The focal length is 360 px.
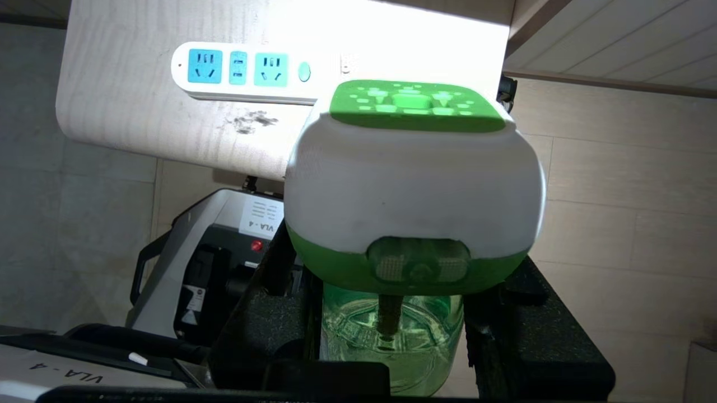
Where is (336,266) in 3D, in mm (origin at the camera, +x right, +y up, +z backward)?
(-4, -13, -70)

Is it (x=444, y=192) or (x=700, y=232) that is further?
(x=700, y=232)

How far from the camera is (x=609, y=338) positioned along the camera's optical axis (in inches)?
47.55

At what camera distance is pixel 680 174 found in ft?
3.613

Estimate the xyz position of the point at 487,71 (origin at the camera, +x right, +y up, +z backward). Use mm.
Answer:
(136, 136, -383)

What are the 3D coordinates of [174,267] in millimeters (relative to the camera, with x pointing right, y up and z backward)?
(-487, -179, -950)

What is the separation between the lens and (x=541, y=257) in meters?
1.182

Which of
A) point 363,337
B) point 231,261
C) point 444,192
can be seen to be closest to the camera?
point 444,192

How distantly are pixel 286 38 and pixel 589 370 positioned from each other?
1.351 ft

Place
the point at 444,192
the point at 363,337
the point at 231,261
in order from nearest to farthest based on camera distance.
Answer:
the point at 444,192
the point at 363,337
the point at 231,261

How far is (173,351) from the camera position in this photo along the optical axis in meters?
0.451

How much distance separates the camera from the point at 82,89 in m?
0.400

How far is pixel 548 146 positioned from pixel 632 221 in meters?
0.370

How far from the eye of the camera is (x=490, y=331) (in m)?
0.081

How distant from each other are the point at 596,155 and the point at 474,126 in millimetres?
1260

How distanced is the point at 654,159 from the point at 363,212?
1.377 m

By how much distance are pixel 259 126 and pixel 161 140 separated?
4.35 inches

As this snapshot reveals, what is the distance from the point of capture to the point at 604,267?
46.32 inches

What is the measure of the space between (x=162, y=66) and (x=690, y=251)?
1.511 m

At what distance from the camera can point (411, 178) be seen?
0.063 m

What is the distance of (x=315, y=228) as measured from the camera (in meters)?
0.068

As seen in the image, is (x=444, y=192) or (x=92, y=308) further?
(x=92, y=308)

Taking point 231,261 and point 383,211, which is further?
point 231,261
